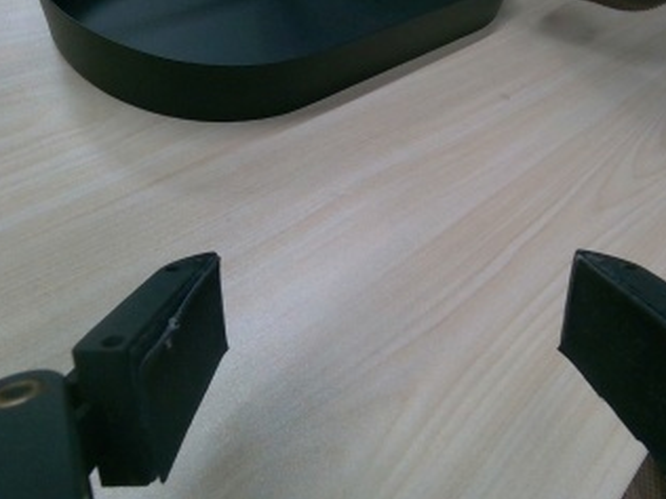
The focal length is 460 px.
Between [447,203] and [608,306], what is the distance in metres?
0.13

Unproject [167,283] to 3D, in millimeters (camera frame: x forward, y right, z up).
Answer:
(84, -30, -6)

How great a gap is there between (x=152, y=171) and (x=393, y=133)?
0.11m

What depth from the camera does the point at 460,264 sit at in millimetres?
185

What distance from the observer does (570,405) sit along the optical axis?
0.525 ft

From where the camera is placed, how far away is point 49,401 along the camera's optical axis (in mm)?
62

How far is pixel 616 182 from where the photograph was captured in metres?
0.23

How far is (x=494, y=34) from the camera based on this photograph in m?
0.29

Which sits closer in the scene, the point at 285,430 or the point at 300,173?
the point at 285,430

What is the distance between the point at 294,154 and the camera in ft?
0.66

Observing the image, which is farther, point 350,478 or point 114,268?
point 114,268

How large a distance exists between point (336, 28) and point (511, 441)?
22.5 cm

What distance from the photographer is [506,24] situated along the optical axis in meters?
0.30

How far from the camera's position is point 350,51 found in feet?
0.69

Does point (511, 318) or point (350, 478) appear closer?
point (350, 478)

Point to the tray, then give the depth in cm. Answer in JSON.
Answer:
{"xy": [251, 74], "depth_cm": 18.8}

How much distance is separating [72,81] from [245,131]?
77 millimetres

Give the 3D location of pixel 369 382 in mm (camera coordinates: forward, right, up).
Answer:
(153, 13, -44)
